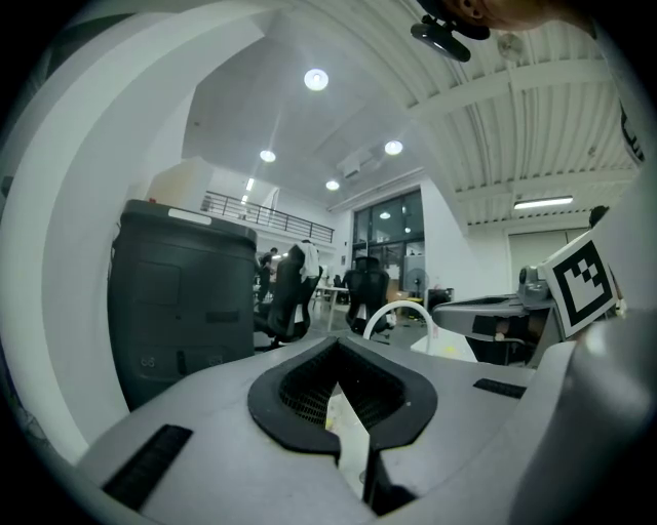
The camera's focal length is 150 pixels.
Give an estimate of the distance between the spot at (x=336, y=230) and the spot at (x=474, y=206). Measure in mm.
Approximately 5898 mm.

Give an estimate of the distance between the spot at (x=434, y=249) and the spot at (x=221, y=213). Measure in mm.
Approximately 7273 mm.

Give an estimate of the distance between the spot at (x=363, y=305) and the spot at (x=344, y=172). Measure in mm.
Approximately 5168 mm.

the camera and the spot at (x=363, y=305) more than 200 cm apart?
No.

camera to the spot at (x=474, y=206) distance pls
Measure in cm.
Approximately 250.3 cm.

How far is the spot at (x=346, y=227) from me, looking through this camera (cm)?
Approximately 720.6 cm.

